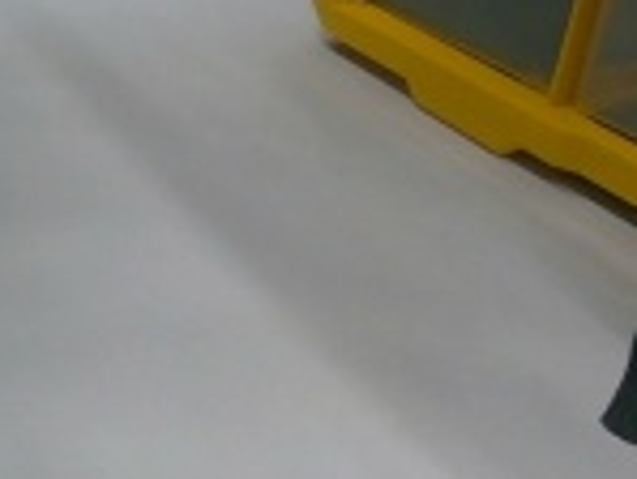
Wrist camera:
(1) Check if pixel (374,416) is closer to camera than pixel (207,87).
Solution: yes
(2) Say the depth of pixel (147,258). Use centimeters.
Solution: 29.1 cm
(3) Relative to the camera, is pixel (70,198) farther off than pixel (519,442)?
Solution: yes
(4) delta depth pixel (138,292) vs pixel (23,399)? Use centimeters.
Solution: 4.2 cm
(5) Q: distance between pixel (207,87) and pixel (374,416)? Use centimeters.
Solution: 19.7 cm
